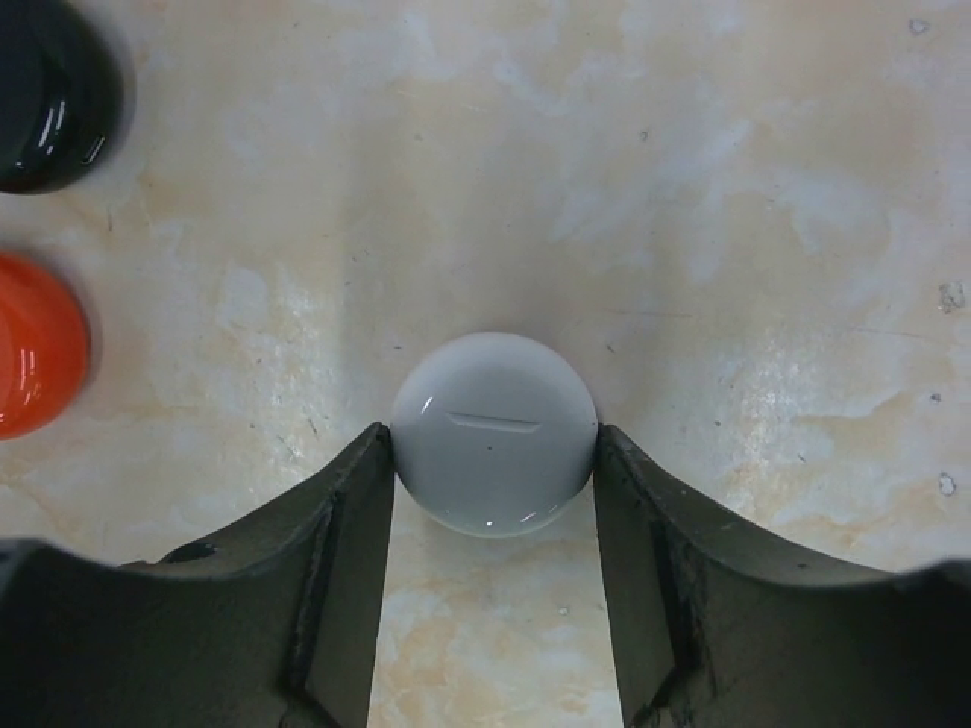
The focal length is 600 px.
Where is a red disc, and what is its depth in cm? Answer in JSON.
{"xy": [41, 319], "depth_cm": 14.5}
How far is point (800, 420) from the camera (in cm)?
14.7
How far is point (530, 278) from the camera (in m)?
0.15
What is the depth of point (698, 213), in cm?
14.2
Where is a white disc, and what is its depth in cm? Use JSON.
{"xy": [493, 420], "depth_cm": 13.1}
